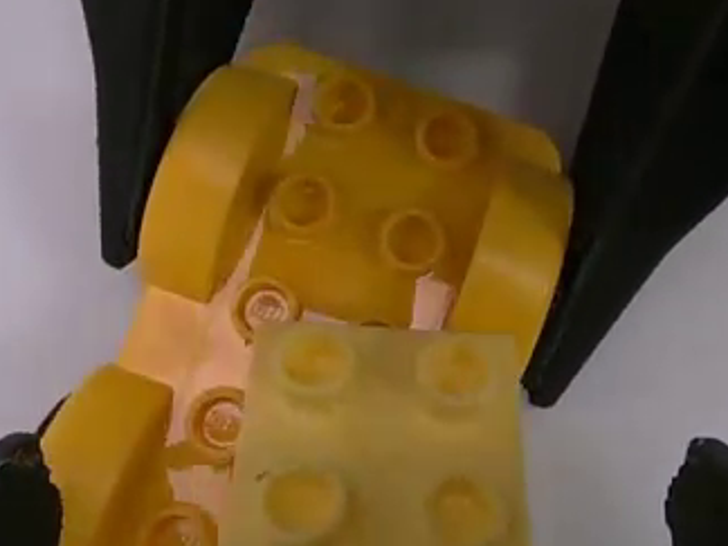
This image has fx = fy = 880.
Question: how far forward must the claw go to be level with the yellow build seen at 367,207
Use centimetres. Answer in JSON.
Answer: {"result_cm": 4.0}

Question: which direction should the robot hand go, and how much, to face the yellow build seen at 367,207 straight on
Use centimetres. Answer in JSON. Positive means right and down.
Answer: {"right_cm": 0.1, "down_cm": -1.3}

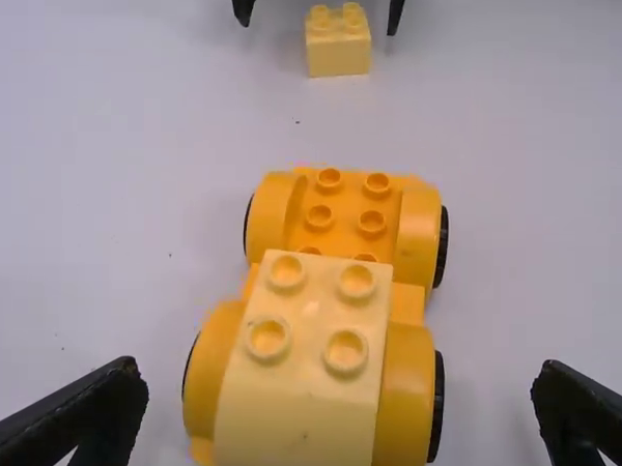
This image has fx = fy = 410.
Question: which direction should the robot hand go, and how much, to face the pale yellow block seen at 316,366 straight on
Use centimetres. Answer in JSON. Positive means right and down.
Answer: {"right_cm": -0.4, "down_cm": -1.3}

